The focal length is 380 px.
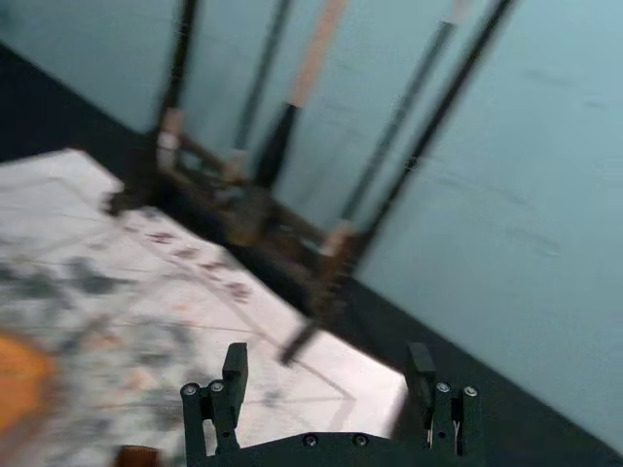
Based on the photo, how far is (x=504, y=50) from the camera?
13.25 inches

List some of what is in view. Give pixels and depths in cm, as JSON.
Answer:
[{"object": "ink", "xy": [20, 377], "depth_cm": 24.4}]

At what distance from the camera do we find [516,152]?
1.183ft

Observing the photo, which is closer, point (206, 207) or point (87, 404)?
point (87, 404)

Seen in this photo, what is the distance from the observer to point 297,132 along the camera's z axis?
1.504 feet

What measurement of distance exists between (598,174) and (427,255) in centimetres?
17.5

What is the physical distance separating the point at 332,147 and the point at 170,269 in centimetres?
22.3

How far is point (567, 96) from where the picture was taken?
32.8 centimetres

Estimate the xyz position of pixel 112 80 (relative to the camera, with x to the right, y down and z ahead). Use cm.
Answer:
(-29.3, -22.9, 56.6)

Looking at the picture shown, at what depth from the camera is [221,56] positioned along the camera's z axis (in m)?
0.47

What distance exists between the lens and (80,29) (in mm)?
563

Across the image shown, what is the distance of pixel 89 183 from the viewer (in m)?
0.44

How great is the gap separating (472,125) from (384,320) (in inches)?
8.95

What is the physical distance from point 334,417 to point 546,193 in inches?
11.18

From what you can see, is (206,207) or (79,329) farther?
(206,207)

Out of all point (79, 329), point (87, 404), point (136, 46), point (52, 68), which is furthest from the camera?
point (52, 68)

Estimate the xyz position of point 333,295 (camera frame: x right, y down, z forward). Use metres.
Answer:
(0.021, 0.053, 0.328)

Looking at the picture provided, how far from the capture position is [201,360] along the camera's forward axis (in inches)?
12.34
